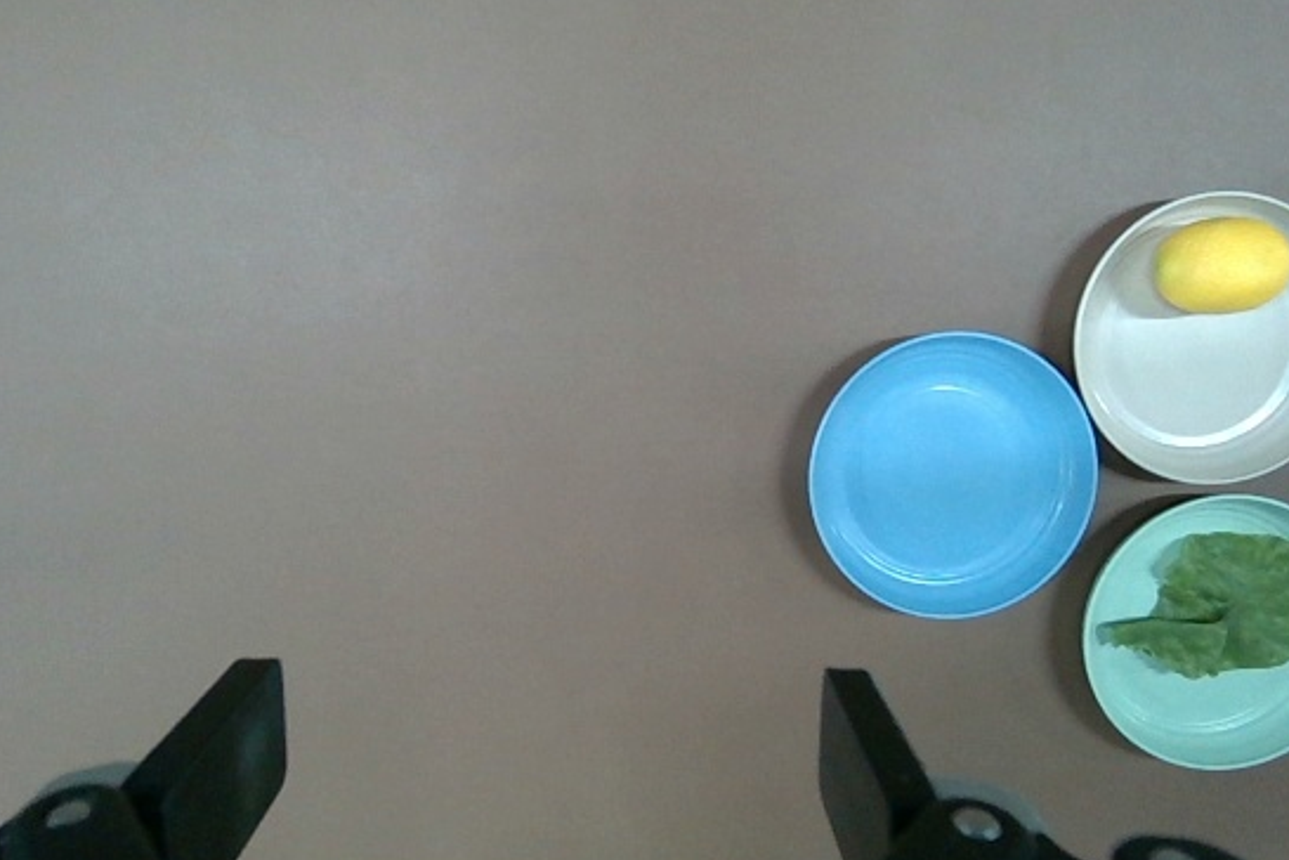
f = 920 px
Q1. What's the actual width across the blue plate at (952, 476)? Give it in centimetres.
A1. Approximately 19.5 centimetres.

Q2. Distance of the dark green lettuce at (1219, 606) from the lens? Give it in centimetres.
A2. Approximately 61.5 centimetres.

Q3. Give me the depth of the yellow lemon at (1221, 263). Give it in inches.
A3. Approximately 22.3 inches.

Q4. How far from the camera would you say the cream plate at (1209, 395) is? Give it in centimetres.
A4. Approximately 62.5 centimetres.

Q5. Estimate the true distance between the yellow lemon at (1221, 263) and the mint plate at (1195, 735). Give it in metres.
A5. Approximately 0.326 metres.

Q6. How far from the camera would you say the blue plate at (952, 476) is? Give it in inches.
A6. Approximately 24.9 inches.

